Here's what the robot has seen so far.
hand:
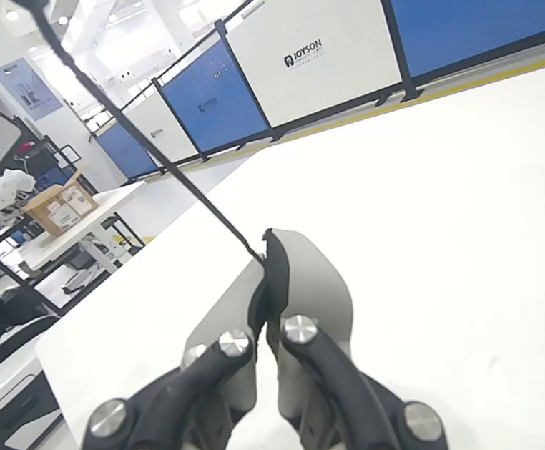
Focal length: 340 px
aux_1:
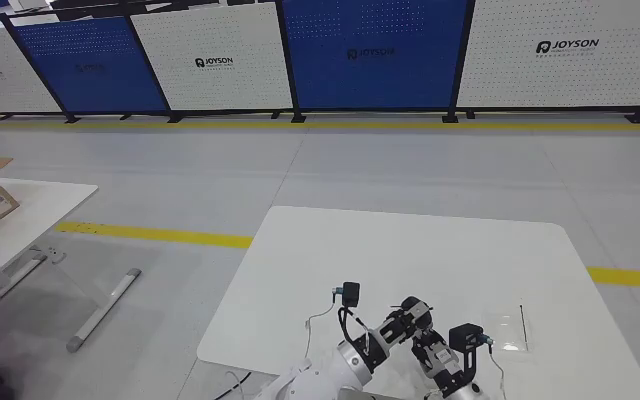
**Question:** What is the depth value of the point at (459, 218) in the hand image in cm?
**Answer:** 26.1 centimetres

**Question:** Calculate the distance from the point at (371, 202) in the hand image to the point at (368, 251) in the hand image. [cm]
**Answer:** 8.1 centimetres

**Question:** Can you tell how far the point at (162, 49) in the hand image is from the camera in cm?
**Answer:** 649.9 centimetres

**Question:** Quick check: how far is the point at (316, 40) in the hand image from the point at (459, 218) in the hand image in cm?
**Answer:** 265.0 centimetres

